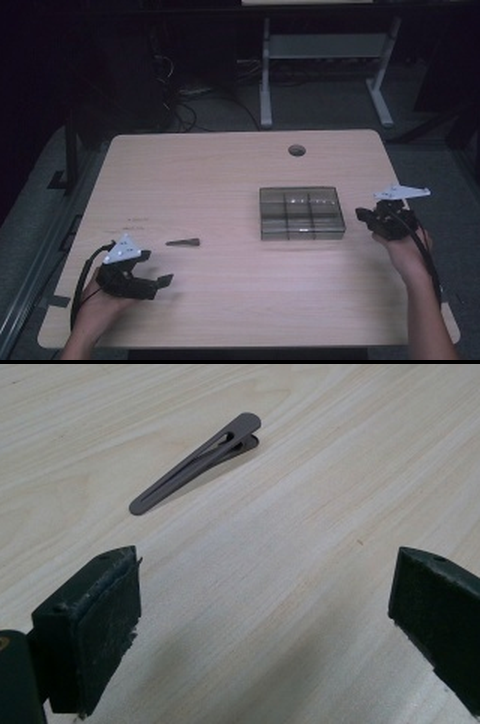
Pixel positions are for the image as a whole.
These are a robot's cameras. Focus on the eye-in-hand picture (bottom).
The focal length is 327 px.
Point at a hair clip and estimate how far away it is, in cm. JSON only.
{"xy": [197, 460], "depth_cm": 16.2}
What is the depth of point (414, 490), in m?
0.169
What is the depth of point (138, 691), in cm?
11.2
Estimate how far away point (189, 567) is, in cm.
13.8
